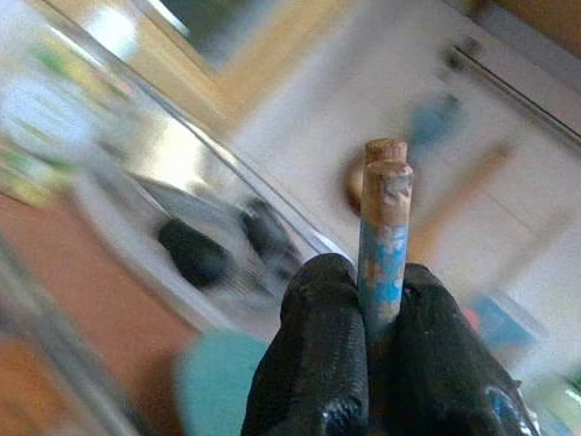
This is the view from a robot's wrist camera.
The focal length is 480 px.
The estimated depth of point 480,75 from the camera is 34.4 inches.
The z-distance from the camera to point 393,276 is 2.8 inches.
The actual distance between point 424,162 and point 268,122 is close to 11.5 inches.
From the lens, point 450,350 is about 2.5 inches away.
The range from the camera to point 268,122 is 31.9 inches.
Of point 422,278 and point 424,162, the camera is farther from point 424,162.
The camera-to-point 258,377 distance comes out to 2.6 inches.
